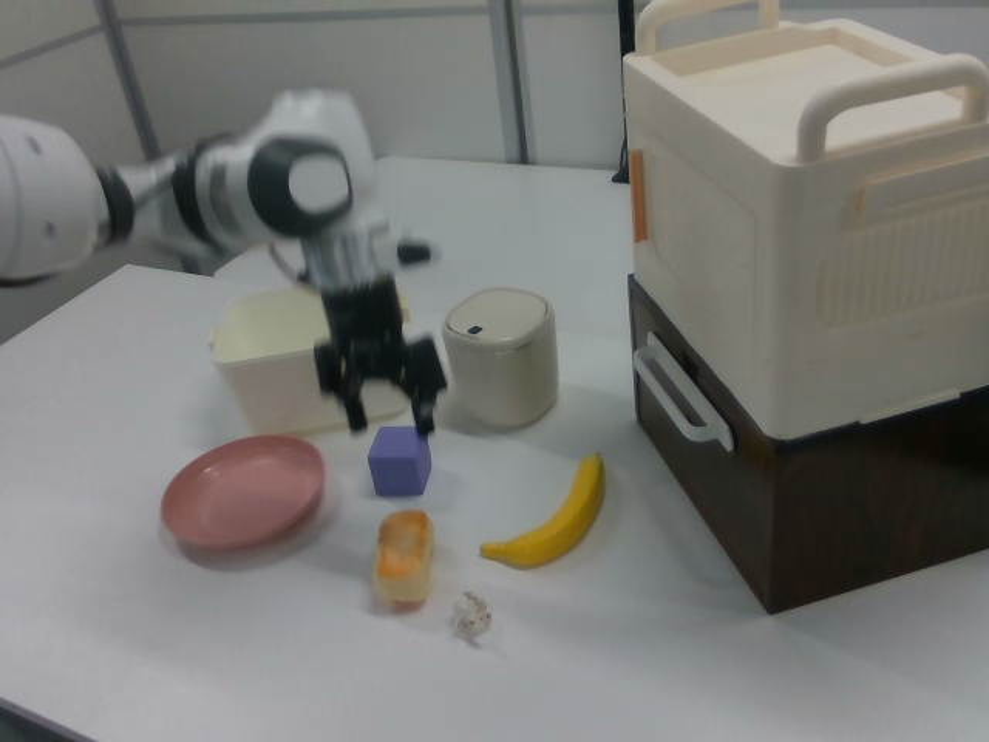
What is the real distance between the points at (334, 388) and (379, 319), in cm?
12.0
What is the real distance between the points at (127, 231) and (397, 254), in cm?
23.7
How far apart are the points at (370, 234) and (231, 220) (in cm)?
13.4
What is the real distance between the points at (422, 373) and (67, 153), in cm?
38.1
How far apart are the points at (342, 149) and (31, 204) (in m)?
0.318
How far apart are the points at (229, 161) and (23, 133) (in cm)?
20.1
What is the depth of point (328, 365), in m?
0.965
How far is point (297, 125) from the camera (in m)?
0.804
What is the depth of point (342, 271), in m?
0.868
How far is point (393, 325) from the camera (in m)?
0.903
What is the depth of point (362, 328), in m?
0.889
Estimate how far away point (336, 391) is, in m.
0.975
